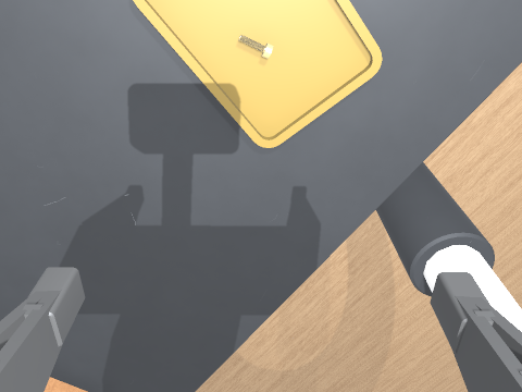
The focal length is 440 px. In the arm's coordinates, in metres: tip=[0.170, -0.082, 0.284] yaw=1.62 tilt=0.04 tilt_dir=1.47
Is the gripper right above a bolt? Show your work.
Bolt: pixel (258, 46)
Spot straight below the gripper: (245, 52)
Error right in the image ~ 0.010 m
Error up in the image ~ 0.006 m
Image right, in the arm's axes = (cos(yaw), sin(yaw)) = (cos(1.62), sin(1.62)) = (-0.049, 0.999)
Image up, in the arm's axes = (-sin(yaw), cos(yaw)) = (-0.999, -0.049)
Move = error right * image right + error up * image up = 0.010 * (-0.049, 0.999) + 0.006 * (-0.999, -0.049) = (-0.006, 0.010) m
New position = tip + move = (0.170, -0.082) + (-0.006, 0.010) = (0.164, -0.072) m
Length of the move = sqrt((-0.006)**2 + 0.010**2) = 0.012 m
Lined up (within 0.02 m)? 0.012 < 0.02, so yes
